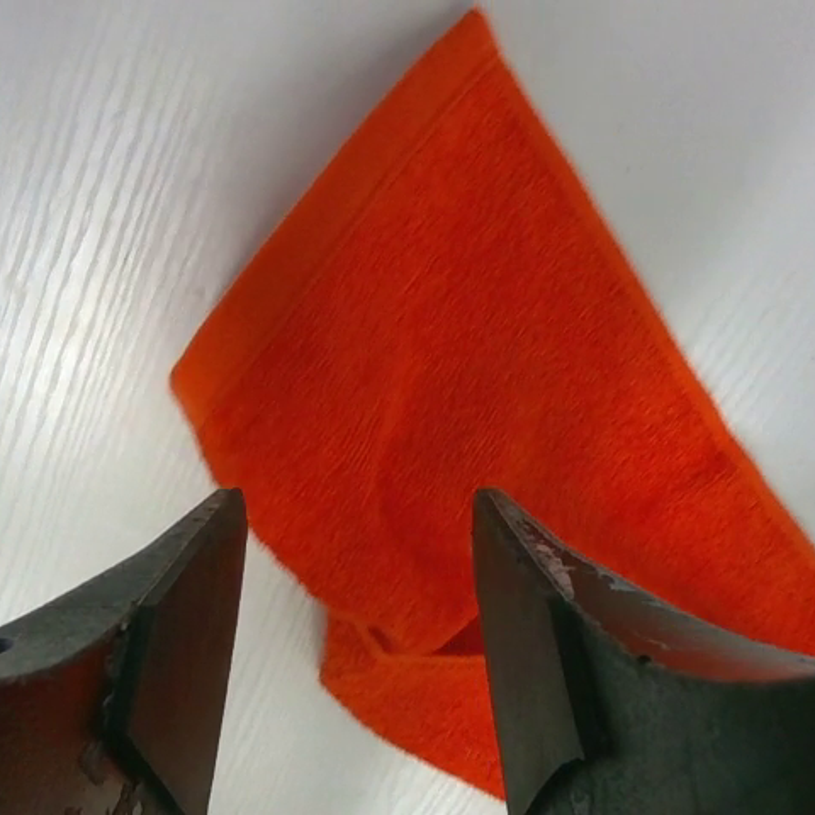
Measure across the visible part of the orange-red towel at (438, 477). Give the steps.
Real size ≈ 13.9 cm
Edge pixels: (290, 570), (667, 334)
Size in the image = √((667 - 290)² + (570 - 334)²) = 445 px
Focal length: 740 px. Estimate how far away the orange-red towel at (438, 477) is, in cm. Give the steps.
Depth = focal length · real size / size in the image = 740 · 13.9 / 445 = 23.1 cm
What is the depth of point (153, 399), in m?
0.219
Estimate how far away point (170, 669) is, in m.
0.089
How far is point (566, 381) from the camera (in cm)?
23.0
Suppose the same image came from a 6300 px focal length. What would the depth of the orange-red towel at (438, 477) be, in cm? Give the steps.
Depth = focal length · real size / size in the image = 6300 · 13.9 / 445 = 196.8 cm
